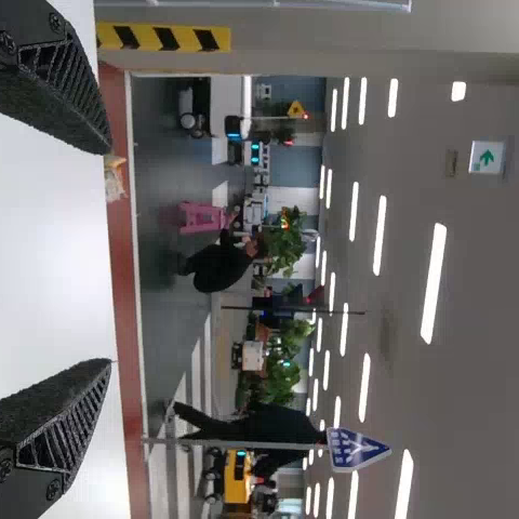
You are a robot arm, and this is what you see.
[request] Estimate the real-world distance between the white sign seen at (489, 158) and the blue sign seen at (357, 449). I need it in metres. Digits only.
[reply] 2.45
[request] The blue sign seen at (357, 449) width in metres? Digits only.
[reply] 0.48
